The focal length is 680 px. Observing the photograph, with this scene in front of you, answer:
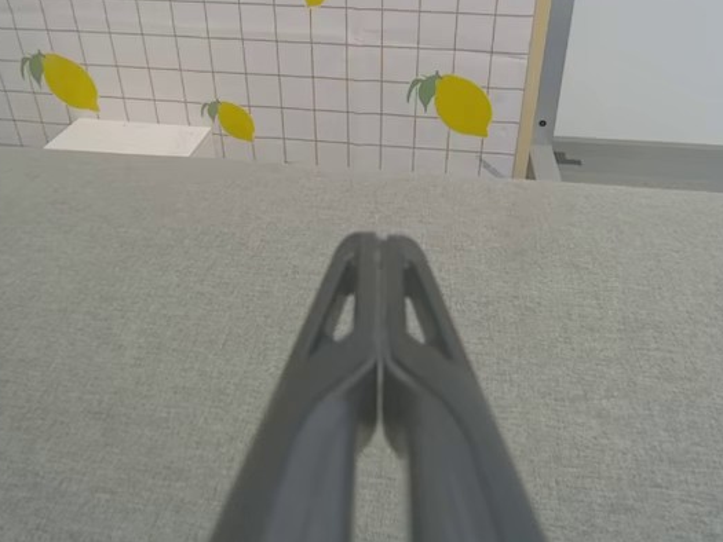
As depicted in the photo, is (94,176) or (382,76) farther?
(382,76)

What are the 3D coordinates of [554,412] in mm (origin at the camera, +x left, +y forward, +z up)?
(-79, 287, -57)

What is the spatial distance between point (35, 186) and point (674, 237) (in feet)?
1.325

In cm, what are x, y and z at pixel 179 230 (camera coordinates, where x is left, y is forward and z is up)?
(10.5, 39.5, 2.4)

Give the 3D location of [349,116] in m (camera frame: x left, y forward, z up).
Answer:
(0.016, 0.961, 0.223)

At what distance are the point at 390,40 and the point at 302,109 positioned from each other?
16.7 centimetres

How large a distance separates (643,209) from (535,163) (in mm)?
594

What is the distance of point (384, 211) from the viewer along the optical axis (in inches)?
16.33

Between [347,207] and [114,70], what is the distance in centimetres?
71.1

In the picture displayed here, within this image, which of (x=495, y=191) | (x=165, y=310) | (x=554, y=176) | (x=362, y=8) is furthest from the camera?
(x=554, y=176)

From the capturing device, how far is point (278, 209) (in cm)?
41.4

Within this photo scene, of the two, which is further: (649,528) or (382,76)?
(382,76)

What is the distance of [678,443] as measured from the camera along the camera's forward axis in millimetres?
274

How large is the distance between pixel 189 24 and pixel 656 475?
0.849 metres

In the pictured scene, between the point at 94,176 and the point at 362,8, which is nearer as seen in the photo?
the point at 94,176

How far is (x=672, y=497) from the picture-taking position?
256 mm

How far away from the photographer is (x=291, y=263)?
0.367 metres

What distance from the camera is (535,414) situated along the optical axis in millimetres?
287

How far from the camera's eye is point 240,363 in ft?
1.010

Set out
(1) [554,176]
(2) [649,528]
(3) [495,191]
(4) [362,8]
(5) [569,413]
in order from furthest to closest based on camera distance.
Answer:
(1) [554,176] > (4) [362,8] > (3) [495,191] > (5) [569,413] > (2) [649,528]

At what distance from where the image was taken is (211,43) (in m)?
0.927

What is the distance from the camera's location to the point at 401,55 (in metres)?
0.894

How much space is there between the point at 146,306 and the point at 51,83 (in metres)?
0.822
